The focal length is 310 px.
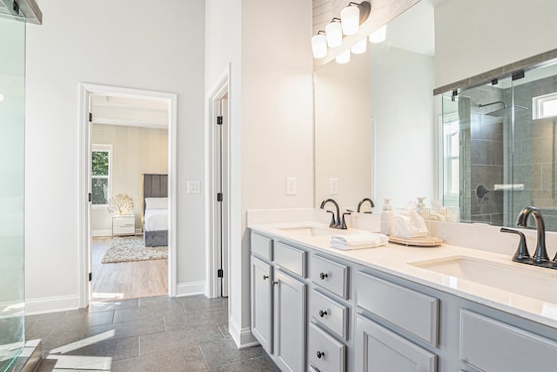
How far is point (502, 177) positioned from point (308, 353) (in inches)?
48.2

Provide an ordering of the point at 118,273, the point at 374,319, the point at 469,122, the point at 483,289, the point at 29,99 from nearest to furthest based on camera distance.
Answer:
1. the point at 483,289
2. the point at 374,319
3. the point at 469,122
4. the point at 29,99
5. the point at 118,273

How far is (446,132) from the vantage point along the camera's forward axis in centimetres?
157

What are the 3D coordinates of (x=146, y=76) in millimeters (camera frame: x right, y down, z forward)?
(-1448, -1188, 3370)

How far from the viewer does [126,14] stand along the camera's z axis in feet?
10.8

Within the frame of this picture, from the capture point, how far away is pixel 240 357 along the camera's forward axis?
213 centimetres

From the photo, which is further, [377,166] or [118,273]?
[118,273]

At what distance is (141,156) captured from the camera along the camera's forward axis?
8.24m

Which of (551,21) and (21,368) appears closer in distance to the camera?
(551,21)

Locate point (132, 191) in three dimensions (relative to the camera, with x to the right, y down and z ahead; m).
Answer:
(-3.90, 0.16, 8.12)

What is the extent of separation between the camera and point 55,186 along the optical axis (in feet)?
9.86

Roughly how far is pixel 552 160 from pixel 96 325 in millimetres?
3256

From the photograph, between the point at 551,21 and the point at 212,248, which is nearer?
the point at 551,21

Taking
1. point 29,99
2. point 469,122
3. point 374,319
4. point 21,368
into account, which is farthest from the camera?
point 29,99

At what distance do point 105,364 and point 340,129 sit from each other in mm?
2345

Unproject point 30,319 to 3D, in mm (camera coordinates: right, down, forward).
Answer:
(-2265, 1222, 2725)

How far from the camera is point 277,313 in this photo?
187 cm

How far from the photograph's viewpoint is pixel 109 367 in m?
2.00

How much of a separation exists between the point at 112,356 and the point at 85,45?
2.93 m

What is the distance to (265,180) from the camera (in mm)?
2368

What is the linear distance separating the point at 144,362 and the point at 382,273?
184cm

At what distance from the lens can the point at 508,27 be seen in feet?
4.26

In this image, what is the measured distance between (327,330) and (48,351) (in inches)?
83.9
